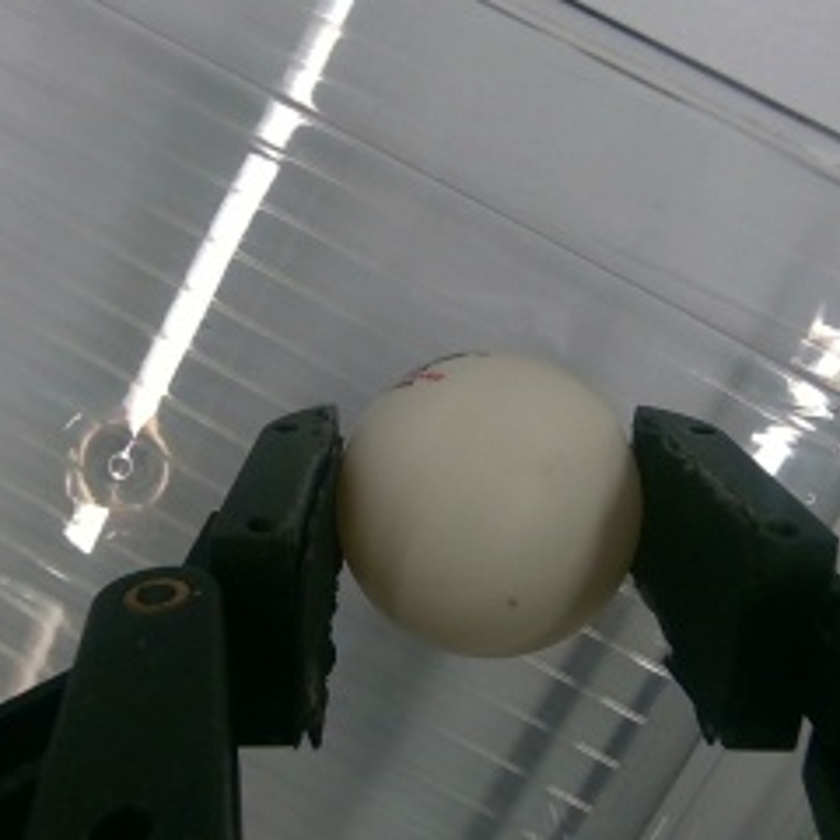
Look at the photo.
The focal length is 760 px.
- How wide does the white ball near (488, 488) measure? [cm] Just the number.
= 3
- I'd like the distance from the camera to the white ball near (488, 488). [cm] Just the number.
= 8
